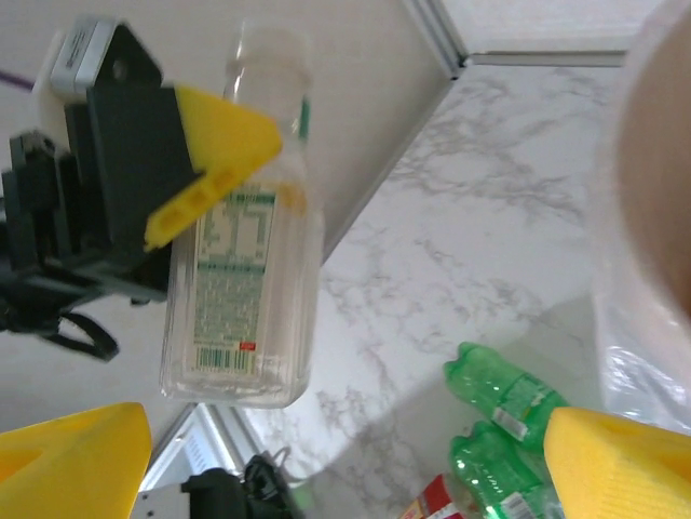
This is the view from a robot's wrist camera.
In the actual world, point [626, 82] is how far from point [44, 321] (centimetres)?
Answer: Roughly 27.9 centimeters.
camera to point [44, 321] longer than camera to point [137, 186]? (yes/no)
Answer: Yes.
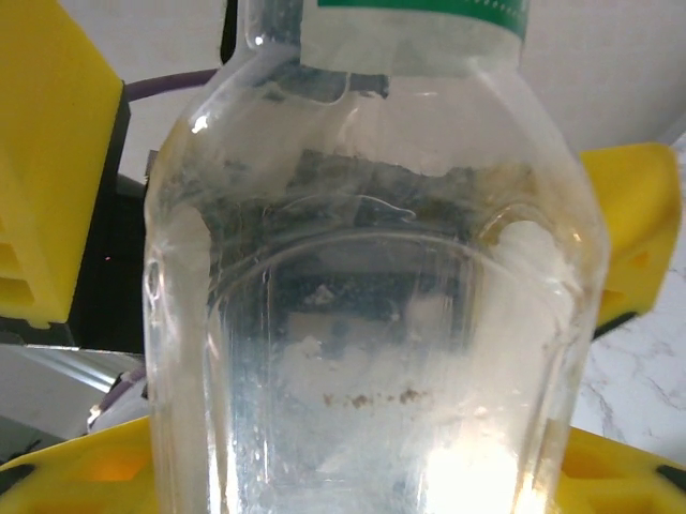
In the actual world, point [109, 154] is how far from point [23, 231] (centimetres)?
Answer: Roughly 4.2 centimeters.
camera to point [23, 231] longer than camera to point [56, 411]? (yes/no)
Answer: No.
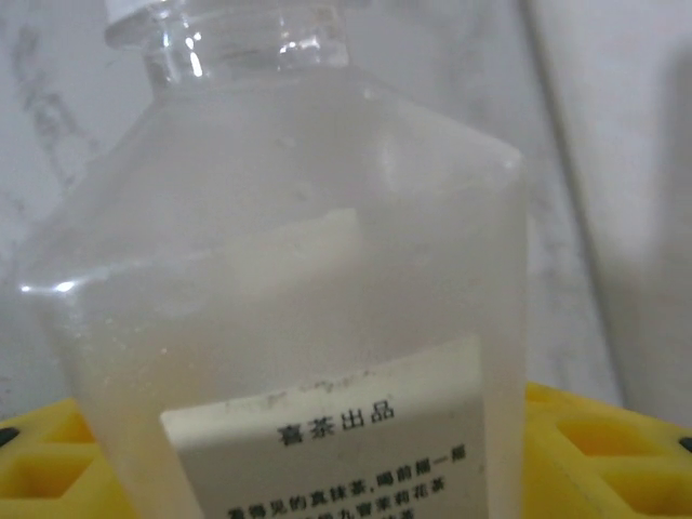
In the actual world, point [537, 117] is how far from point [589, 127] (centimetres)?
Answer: Roughly 5.7 centimeters.
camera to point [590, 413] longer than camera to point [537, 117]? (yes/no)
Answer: No.
